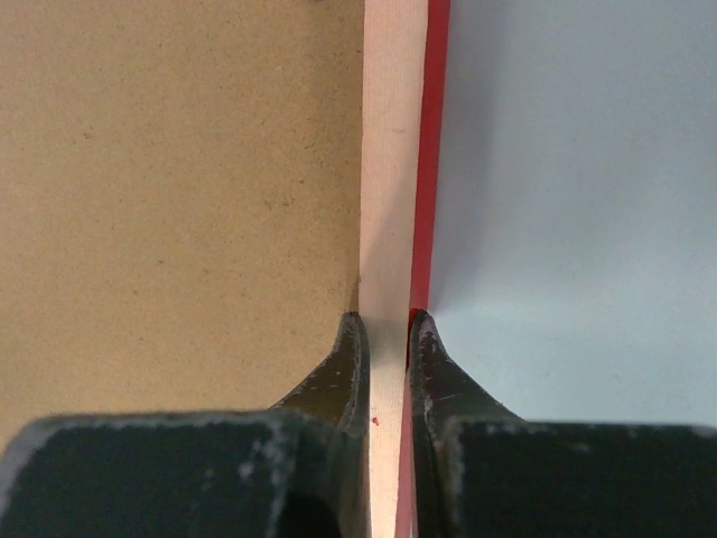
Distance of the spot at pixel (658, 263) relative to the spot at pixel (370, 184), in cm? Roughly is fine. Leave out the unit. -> 8
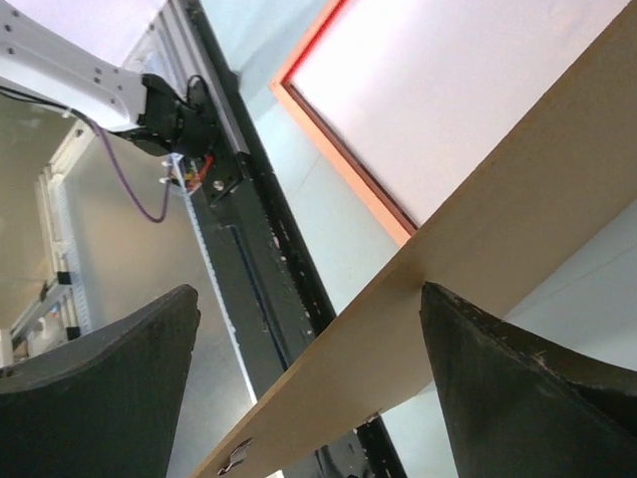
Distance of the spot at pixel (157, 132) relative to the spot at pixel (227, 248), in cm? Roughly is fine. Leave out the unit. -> 17
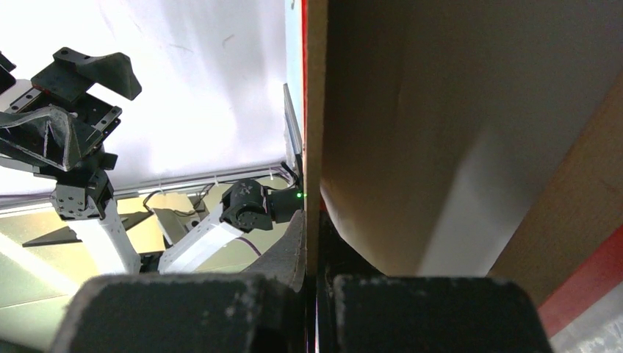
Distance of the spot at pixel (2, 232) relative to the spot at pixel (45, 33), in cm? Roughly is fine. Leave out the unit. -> 72
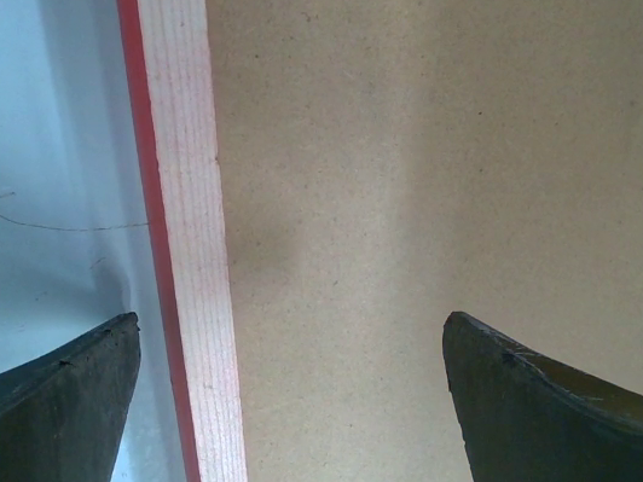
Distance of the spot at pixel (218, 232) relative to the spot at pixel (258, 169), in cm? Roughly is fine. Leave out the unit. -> 2
